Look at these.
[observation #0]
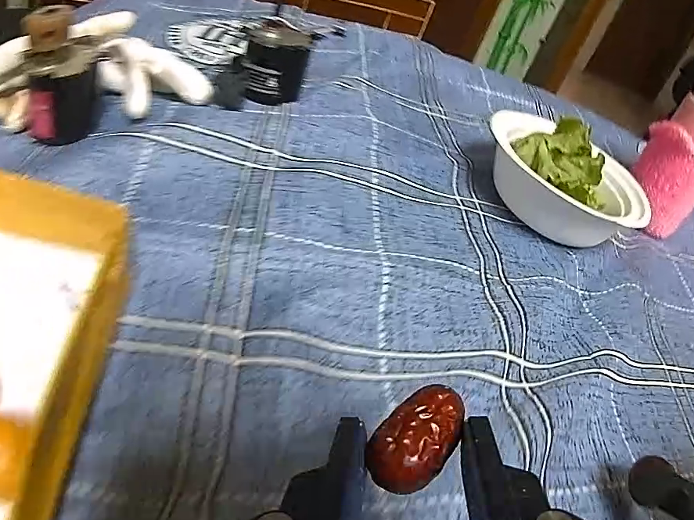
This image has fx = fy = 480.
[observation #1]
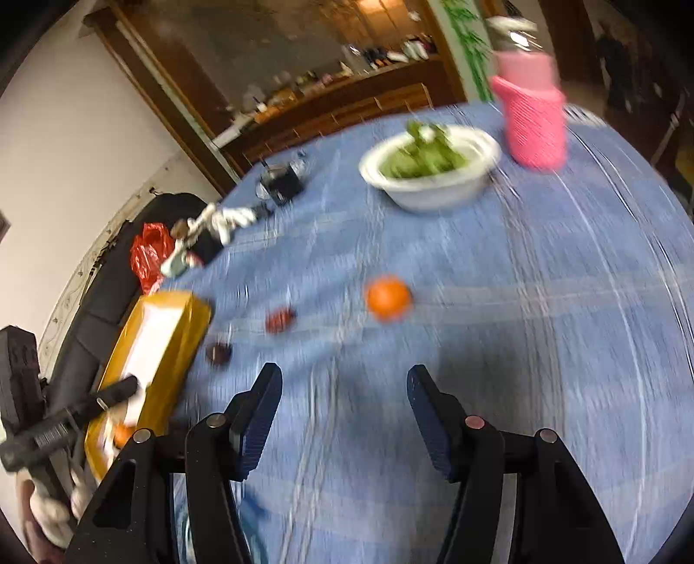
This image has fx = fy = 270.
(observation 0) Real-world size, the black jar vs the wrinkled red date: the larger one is the black jar.
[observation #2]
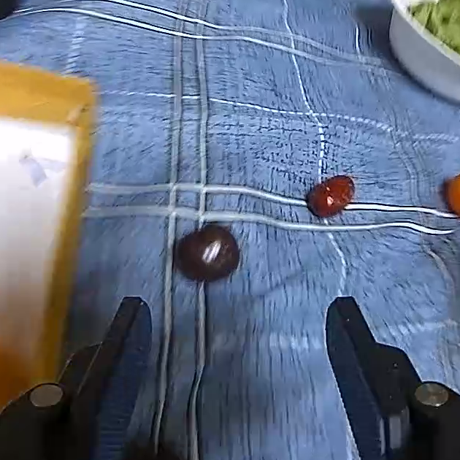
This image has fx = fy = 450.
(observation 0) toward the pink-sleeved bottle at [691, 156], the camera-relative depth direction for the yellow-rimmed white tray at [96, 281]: farther
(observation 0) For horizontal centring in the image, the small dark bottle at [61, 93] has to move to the right.
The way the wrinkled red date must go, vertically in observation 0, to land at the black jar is up.
